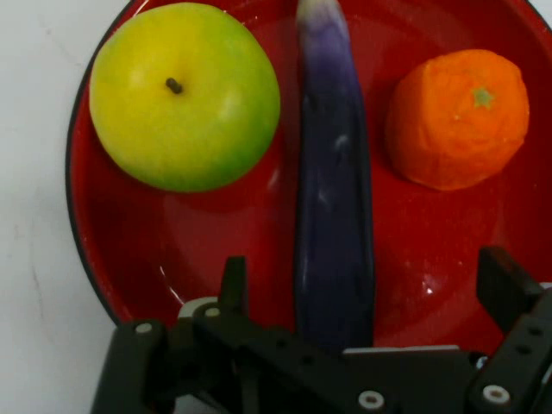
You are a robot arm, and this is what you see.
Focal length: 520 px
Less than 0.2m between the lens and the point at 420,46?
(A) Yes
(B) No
B
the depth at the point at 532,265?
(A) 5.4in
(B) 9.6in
B
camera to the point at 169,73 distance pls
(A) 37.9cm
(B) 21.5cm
B
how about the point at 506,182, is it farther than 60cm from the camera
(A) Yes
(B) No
B
